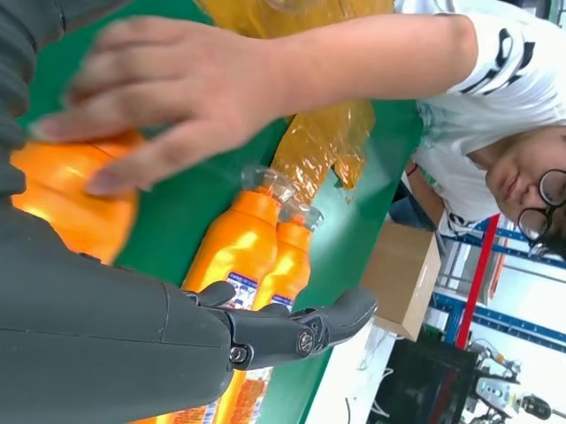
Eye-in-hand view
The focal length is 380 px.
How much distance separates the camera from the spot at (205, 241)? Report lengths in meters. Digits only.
0.373
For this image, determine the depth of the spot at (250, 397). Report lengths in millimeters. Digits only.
398
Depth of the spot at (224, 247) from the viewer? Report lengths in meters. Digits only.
0.359
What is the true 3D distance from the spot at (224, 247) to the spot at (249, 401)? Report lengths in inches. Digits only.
6.8
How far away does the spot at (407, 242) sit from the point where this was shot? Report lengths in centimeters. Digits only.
78.4
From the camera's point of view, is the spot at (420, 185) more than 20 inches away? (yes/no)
Yes
